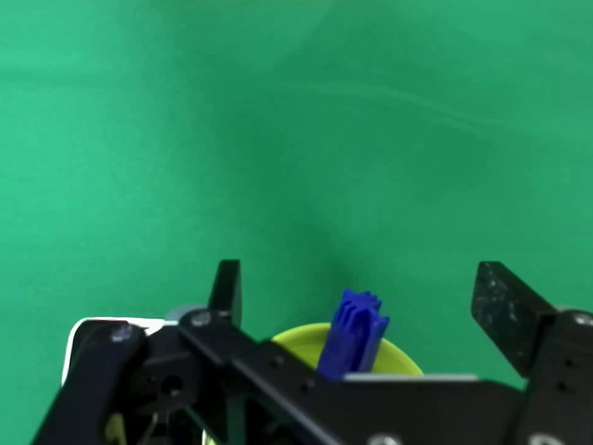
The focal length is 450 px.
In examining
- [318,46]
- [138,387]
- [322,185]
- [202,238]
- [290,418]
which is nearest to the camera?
[290,418]

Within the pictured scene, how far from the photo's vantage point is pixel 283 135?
12.37 inches

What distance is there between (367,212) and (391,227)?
0.059ft

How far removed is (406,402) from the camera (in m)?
0.089

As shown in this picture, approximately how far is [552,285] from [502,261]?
0.034 m

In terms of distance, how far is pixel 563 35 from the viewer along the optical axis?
0.409 meters

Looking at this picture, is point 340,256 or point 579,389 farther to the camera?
point 340,256

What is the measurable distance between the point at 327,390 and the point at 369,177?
0.241 meters

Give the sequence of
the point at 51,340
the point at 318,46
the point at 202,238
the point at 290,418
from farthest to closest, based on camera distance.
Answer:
the point at 318,46 → the point at 202,238 → the point at 51,340 → the point at 290,418

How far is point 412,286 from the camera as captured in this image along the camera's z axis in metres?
0.285

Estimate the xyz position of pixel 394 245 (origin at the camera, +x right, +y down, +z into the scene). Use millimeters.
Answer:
(63, 15, 295)

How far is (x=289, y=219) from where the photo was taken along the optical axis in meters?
0.289

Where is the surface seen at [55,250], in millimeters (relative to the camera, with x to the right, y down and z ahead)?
(-138, 16, 255)

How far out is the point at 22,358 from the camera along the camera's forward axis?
0.752ft

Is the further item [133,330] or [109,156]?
[109,156]

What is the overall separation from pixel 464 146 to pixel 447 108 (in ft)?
0.114

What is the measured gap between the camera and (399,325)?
273 mm

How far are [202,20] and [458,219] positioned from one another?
238 mm

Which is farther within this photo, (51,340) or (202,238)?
(202,238)

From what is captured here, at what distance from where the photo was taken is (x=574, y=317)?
12.1 centimetres

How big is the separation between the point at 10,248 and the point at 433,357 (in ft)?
0.825

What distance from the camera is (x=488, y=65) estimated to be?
0.378m

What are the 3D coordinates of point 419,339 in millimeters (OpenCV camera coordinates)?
(73, 69, 272)
